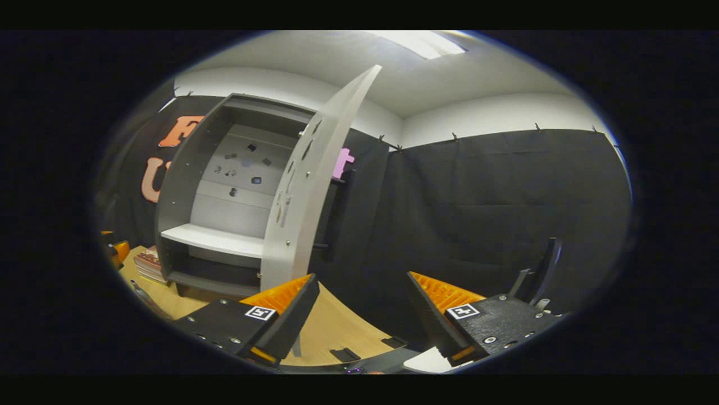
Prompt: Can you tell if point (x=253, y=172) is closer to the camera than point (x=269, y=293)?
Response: No

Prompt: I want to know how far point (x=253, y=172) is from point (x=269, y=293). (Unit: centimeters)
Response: About 73.2 cm

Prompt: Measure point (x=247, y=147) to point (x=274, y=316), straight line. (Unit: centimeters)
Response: About 81.6 cm

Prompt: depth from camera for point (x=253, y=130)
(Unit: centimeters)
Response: About 64.5 cm

